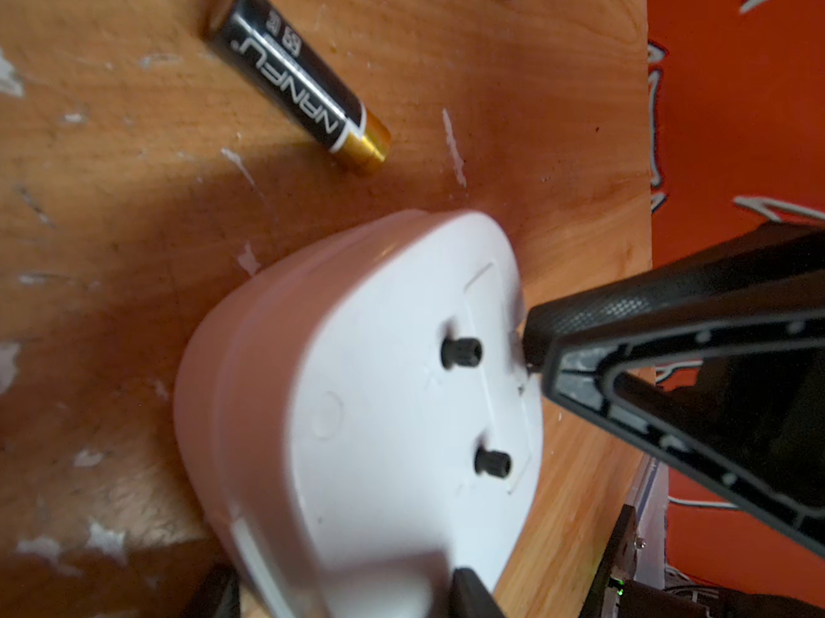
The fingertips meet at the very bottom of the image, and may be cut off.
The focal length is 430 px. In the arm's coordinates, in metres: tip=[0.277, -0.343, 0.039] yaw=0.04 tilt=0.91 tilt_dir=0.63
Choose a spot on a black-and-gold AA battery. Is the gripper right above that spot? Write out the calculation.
Black-and-gold AA battery: pixel (299, 77)
Going straight down, the gripper lands at: (349, 590)
Error right in the picture ≈ -0.008 m
Error up in the picture ≈ 0.106 m
Picture right, in the arm's axes = (cos(yaw), sin(yaw)) = (cos(0.04), sin(0.04)) = (0.999, 0.040)
Picture up, in the arm's axes = (-sin(yaw), cos(yaw)) = (-0.040, 0.999)
Move = error right × picture right + error up × picture up = -0.008 × (0.999, 0.040) + 0.106 × (-0.040, 0.999) = (-0.012, 0.106) m
Goal = tip + move = (0.277, -0.343) + (-0.012, 0.106) = (0.265, -0.237) m
Distance to move = √((-0.012)² + 0.106²) = 0.107 m
Lined up (within 0.02 m)? 0.107 ≥ 0.02, so no
